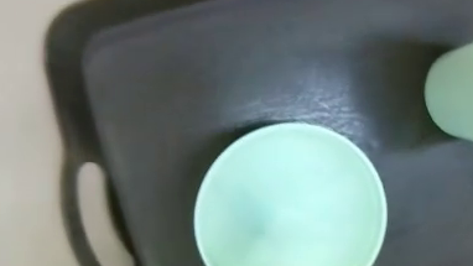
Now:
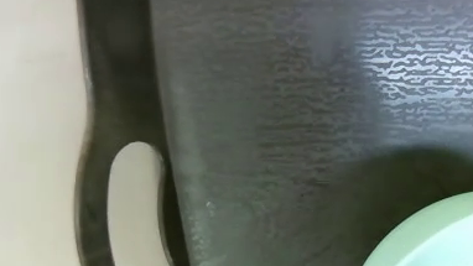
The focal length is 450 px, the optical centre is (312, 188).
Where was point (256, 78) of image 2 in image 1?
[150, 115]
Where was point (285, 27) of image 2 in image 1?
[160, 85]
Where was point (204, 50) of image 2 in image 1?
[119, 105]
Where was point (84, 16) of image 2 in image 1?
[53, 94]
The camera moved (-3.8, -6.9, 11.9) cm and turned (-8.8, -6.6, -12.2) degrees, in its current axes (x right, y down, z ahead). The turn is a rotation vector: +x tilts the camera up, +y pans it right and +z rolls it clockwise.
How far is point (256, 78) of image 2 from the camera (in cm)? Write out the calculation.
Same point in image 1: (150, 115)
Lens distortion: too large to triangulate
Depth by eye: about 16.3 cm
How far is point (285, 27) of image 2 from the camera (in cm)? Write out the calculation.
Same point in image 1: (160, 85)
Lens distortion: too large to triangulate
Depth by eye: about 15.7 cm
